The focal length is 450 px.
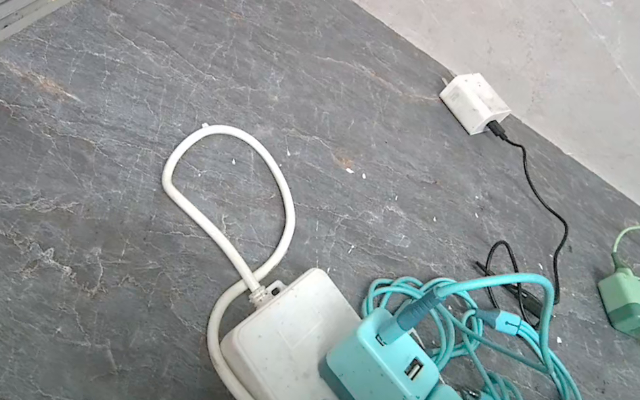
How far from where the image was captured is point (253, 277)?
0.948ft

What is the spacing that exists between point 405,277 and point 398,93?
22.6 cm

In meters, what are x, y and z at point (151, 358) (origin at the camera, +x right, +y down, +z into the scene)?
(-0.090, 0.078, 0.232)

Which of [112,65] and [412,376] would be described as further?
[112,65]

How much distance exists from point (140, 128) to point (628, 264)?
529 mm

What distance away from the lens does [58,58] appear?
11.85 inches

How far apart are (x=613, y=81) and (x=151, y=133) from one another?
557 millimetres

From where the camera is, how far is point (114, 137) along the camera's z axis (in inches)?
11.48

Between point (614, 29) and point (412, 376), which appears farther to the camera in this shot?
point (614, 29)

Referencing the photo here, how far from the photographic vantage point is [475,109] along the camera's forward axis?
0.524 m

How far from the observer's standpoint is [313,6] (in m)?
0.526

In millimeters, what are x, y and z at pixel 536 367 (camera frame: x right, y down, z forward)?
(160, 119, 381)

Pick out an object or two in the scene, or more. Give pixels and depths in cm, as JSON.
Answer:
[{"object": "power strip", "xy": [288, 357], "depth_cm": 24.2}]

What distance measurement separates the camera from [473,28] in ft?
1.975

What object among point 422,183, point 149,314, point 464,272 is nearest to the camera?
point 149,314

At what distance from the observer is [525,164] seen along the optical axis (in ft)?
1.837

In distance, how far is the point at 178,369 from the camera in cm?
23.6

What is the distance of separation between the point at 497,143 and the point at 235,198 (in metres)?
0.359
